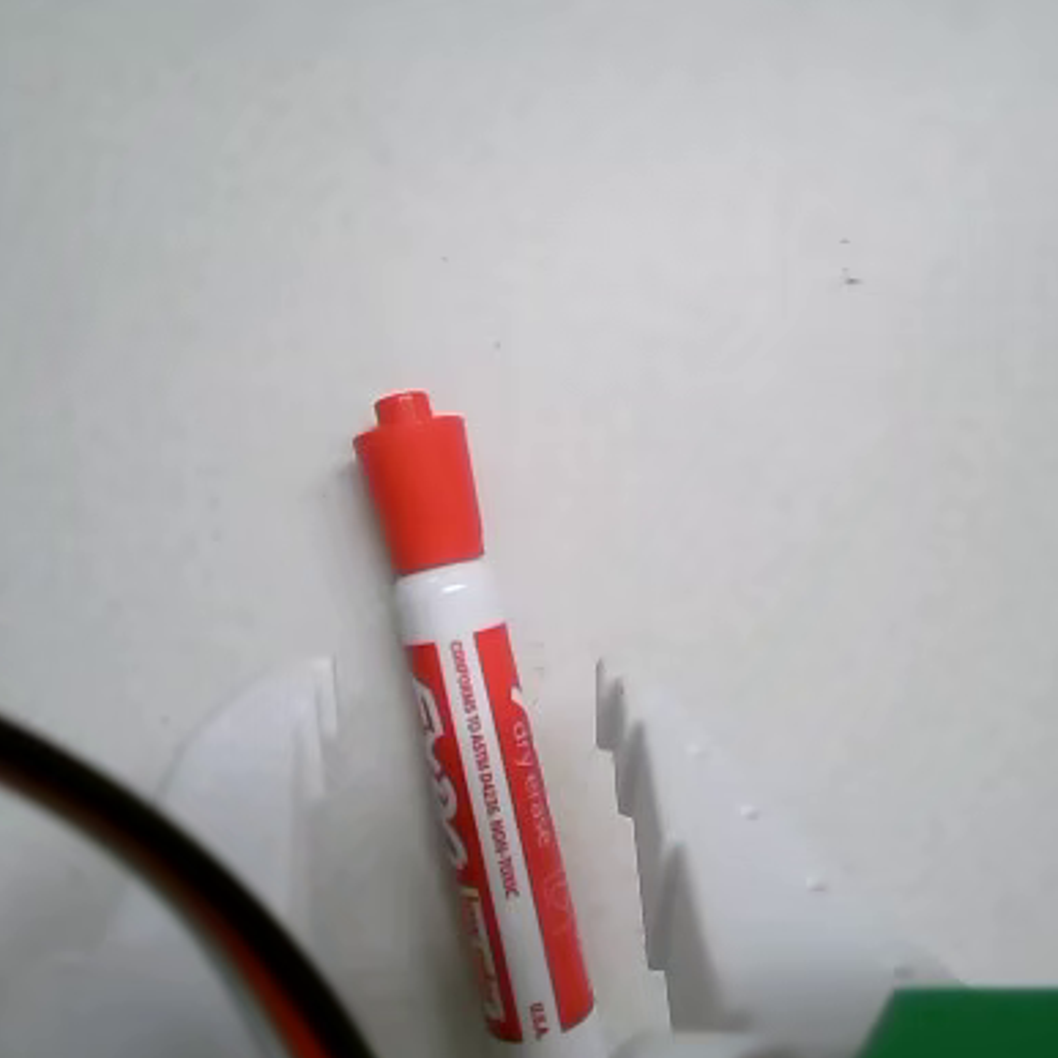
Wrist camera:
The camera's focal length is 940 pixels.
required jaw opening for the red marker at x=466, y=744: 0.018 m.
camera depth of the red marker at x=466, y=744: 0.160 m.
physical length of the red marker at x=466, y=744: 0.113 m.
